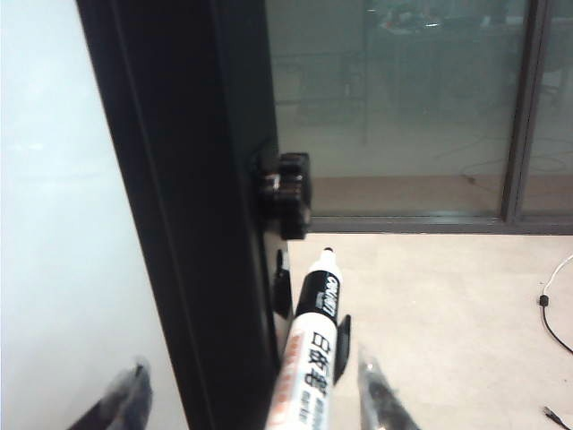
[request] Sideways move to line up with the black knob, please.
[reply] Right by 0.3 inches
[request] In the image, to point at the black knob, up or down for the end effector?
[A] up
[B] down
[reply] A
